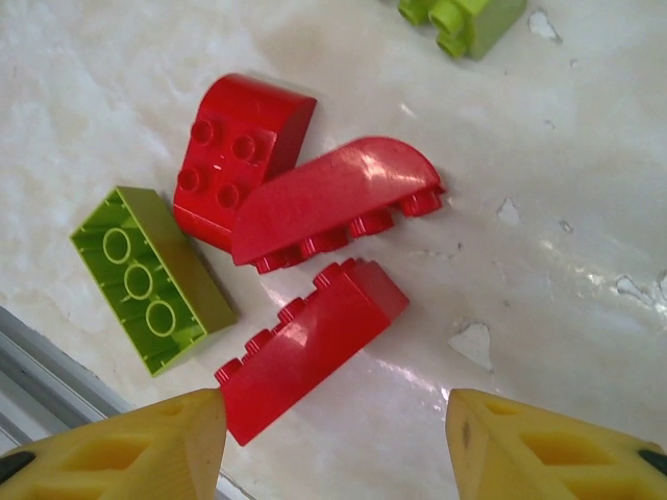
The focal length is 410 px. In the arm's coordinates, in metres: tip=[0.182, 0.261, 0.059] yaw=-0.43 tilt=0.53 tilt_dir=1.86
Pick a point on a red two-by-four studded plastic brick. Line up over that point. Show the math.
Red two-by-four studded plastic brick: pixel (355, 301)
Going straight down, the gripper lands at: (388, 349)
Gap right in the picture ≈ -0.001 m
Gap up in the picture ≈ 0.022 m
Picture right, in the arm's axes = (cos(yaw), sin(yaw)) = (cos(-0.43), sin(-0.43)) = (0.909, -0.417)
Picture up, in the arm's axes = (-sin(yaw), cos(yaw)) = (0.417, 0.909)
Move = gap right · picture right + gap up · picture up = -0.001 · (0.909, -0.417) + 0.022 · (0.417, 0.909) = (0.008, 0.020) m
Target = tip + move = (0.182, 0.261) + (0.008, 0.020) = (0.190, 0.281) m
Length of the move = √(0.008² + 0.020²) = 0.022 m
Lined up before moving (within 0.02 m)? 0.022 ≥ 0.02, so no
